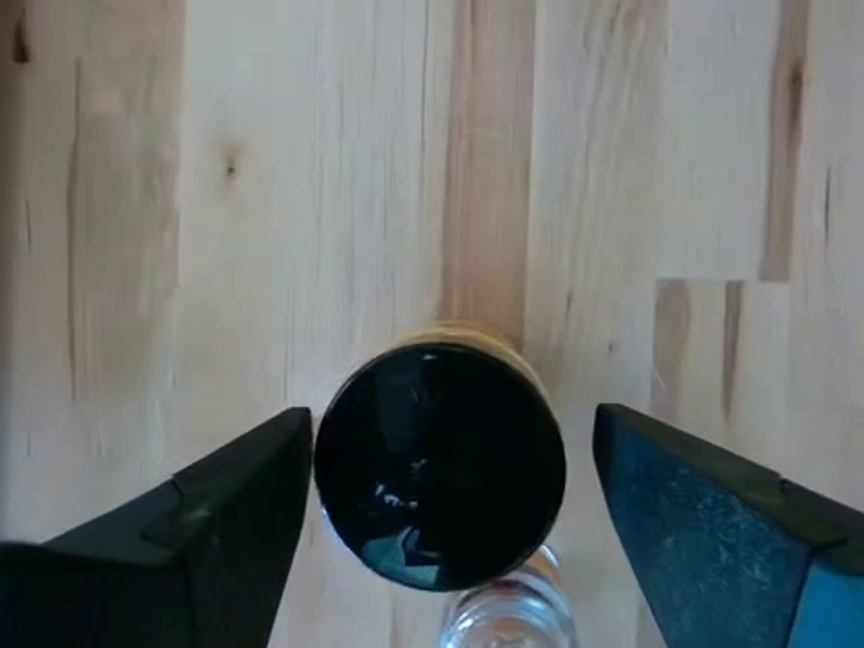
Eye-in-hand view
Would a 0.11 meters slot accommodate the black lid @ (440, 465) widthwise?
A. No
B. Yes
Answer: B. Yes
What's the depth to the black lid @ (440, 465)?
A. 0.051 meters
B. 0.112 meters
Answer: B. 0.112 meters
